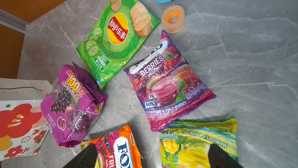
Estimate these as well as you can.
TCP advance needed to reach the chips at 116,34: 11.0 in.
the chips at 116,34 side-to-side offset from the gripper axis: 3.7 in to the left.
